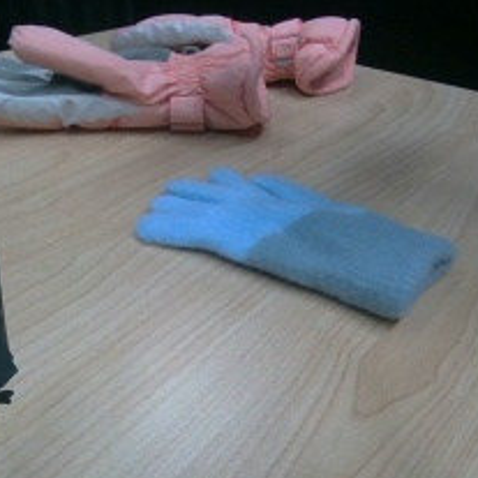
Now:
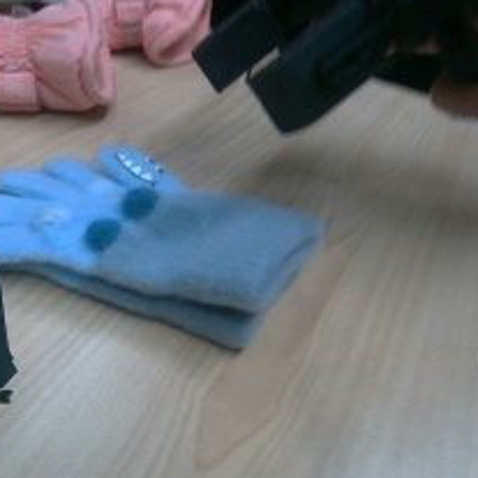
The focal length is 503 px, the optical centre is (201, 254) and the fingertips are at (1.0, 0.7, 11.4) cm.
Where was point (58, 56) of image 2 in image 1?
[225, 81]
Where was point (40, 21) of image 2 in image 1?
[208, 55]
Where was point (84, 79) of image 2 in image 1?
[246, 99]
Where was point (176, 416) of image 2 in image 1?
[335, 371]
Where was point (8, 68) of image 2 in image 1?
[181, 92]
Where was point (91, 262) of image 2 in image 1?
[249, 248]
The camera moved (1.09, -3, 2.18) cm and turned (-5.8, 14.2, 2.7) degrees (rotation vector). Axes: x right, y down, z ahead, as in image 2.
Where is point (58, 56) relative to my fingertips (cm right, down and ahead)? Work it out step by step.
Match in image 1: (225, 81)
Lens distortion: small
With the camera's turn undone = (225, 81) rotated by (5.8, -14.2, -2.7) degrees = (87, 19)
Disparity in y = 19 - 56 = -37 px
Pixels from centre = 19 - 254 = -235 px
Depth = (focal length · move down - pixels from centre · move ahead) / disparity = (503 · (-3) - (-235) · 2.18) / (-37) = (-1509 - (-512.3)) / (-37) = -996.7 / (-37) = 26.9 cm
Right of the camera = (x - centre x) · depth / focal length = (58 - 201) · 26.9 / 503 = -7.6 cm
Down from the camera = (y - centre y) · depth / focal length = (56 - 254) · 26.9 / 503 = -10.6 cm
From the fingertips = (right, down, depth) - fingertips = (-7.6, -10.6, 26.9) - (1.0, 0.7, 11.4) = (-8.6, -11.3, 15.5) cm
Between the fingers? no
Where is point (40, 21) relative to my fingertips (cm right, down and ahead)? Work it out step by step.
Match in image 1: (208, 55)
Lens distortion: small
With the camera's turn undone = (208, 55) rotated by (5.8, -14.2, -2.7) degrees = (67, -11)
Disparity in y = -11 - 21 = -32 px
Pixels from centre = -11 - 254 = -265 px
Depth = (focal length · move down - pixels from centre · move ahead) / disparity = (503 · (-3) - (-265) · 2.18) / (-32) = (-1509 - (-577.7)) / (-32) = -931.3 / (-32) = 29.1 cm
Right of the camera = (x - centre x) · depth / focal length = (40 - 201) · 29.1 / 503 = -9.3 cm
Down from the camera = (y - centre y) · depth / focal length = (21 - 254) · 29.1 / 503 = -13.5 cm
From the fingertips = (right, down, depth) - fingertips = (-9.3, -13.5, 29.1) - (1.0, 0.7, 11.4) = (-10.3, -14.2, 17.7) cm
Between the fingers? no
